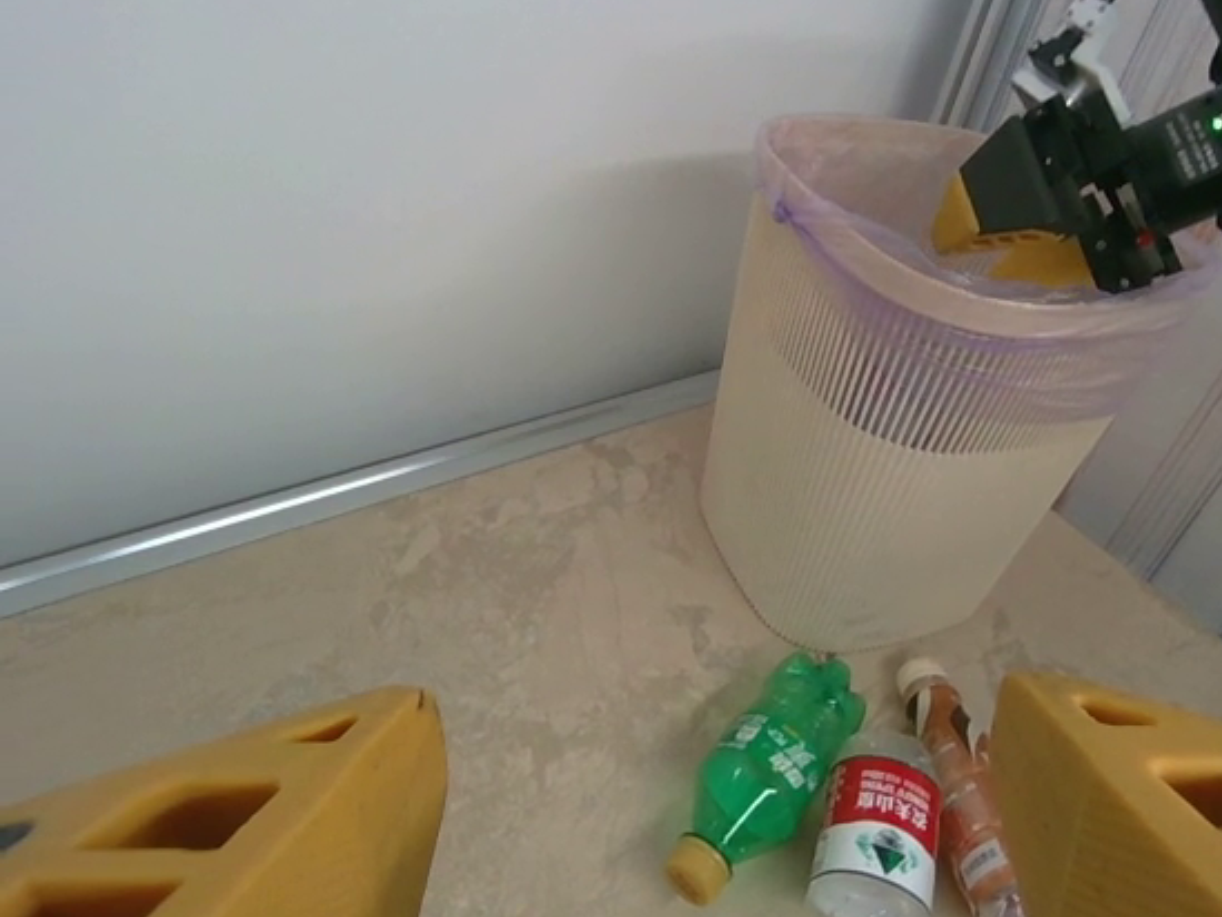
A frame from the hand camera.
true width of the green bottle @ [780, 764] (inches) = 2.3
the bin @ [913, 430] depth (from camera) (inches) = 18.8
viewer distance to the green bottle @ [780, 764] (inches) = 18.3
